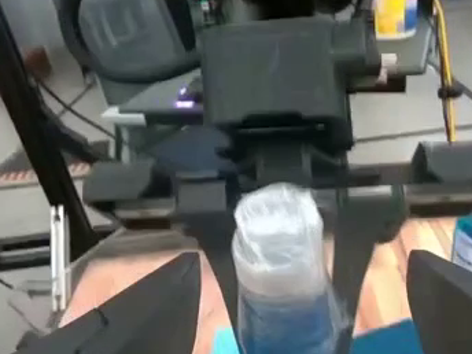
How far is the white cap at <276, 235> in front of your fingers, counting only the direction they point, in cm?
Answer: ~3.2cm
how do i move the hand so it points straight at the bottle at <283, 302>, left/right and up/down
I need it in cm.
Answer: 0.5cm left / 2.9cm down
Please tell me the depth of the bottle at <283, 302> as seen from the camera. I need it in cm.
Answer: ~14.5cm
